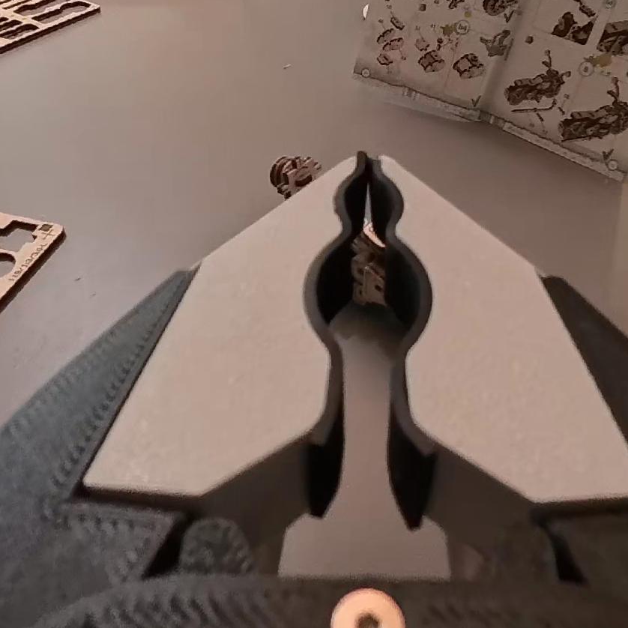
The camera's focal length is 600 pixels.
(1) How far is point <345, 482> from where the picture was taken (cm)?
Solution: 20.7
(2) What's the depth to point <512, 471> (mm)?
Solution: 69
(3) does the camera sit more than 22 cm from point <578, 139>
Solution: yep
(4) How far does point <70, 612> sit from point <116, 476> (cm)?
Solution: 1.5
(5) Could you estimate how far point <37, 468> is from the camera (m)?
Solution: 0.073
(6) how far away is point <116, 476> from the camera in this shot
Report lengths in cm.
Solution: 7.2
